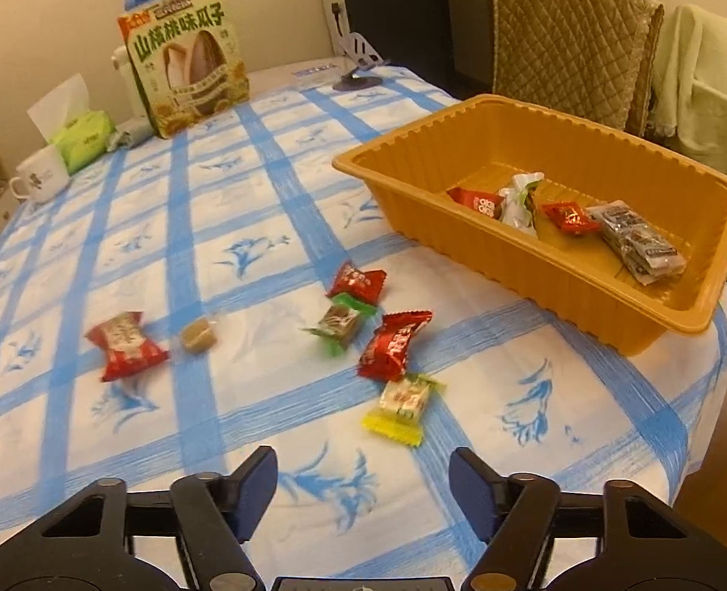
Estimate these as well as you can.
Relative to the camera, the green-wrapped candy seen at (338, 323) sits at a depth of 27 centimeters.
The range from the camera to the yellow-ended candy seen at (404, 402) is 22 centimeters.
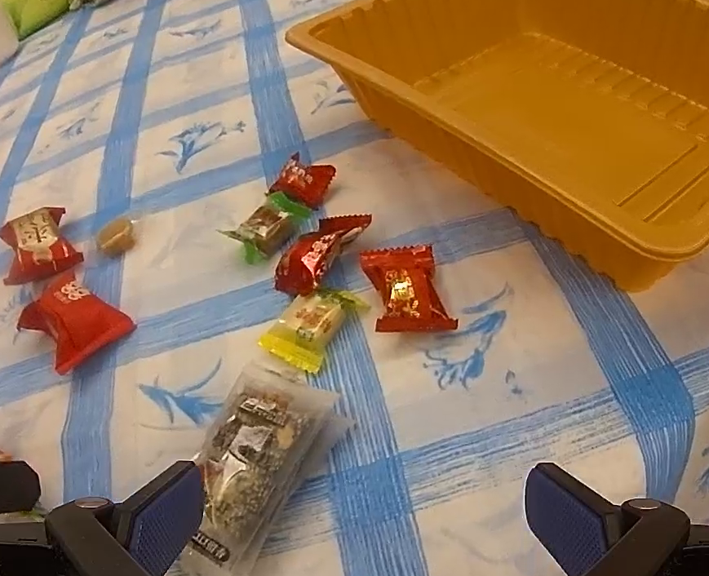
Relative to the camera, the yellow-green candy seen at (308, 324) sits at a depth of 26 centimeters.
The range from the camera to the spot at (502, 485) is 20 centimeters.
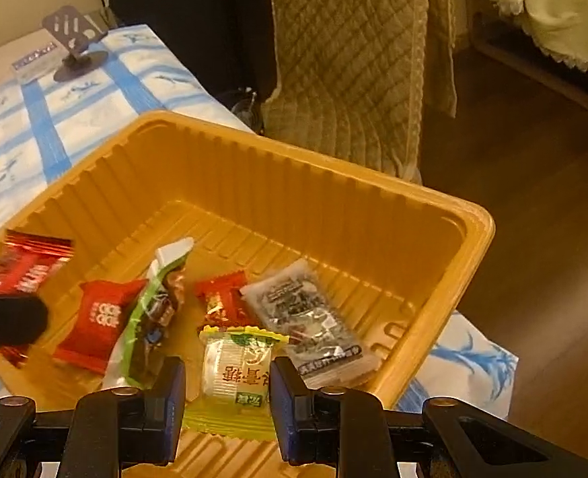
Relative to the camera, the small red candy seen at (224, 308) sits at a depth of 28 centimeters.
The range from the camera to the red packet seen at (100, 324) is 28 centimeters.
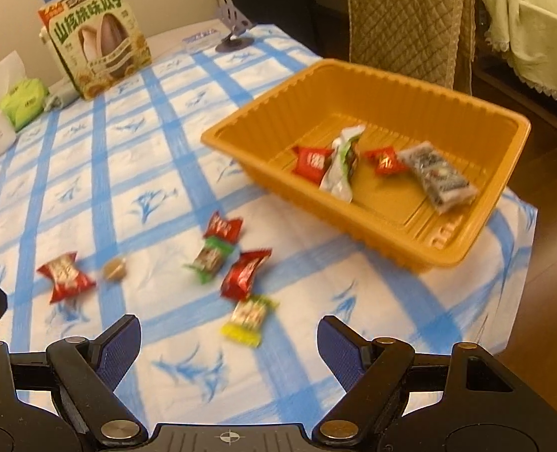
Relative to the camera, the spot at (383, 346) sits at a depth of 9 centimeters.
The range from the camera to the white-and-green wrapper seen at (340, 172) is 35 centimeters.
